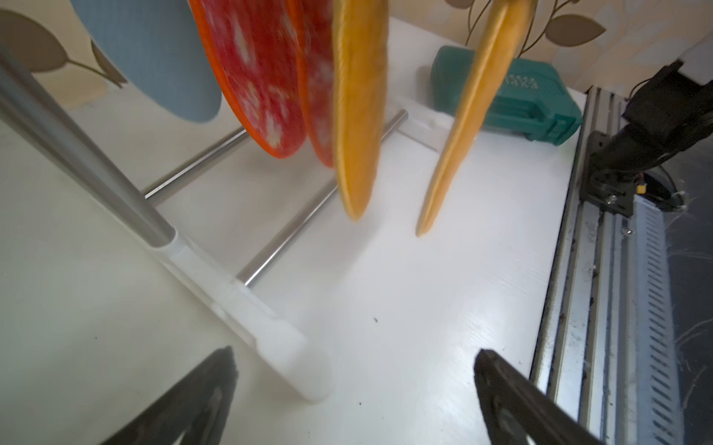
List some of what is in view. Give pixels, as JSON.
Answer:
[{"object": "shoe insoles", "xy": [270, 76]}]

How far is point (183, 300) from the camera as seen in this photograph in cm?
25.2

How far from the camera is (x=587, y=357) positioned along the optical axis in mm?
264

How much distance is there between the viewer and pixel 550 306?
0.29 m

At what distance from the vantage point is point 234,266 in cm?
27.5

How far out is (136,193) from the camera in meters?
0.18

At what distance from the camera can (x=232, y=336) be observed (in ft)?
0.78

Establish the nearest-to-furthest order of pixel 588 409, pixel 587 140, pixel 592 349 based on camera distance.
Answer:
pixel 588 409 < pixel 592 349 < pixel 587 140

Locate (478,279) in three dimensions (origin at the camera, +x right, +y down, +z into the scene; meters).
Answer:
(0.147, 0.065, 0.297)

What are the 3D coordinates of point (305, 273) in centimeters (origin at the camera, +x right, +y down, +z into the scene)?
(-5.7, 5.5, 28.0)

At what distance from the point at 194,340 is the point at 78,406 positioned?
3.45 inches

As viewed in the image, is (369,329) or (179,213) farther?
(179,213)

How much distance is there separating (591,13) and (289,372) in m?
0.84

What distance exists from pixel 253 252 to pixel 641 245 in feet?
1.71

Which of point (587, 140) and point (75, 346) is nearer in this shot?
point (75, 346)

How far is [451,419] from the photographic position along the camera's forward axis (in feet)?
0.73

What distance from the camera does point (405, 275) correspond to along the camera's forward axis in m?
0.29

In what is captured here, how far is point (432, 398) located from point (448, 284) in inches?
4.33
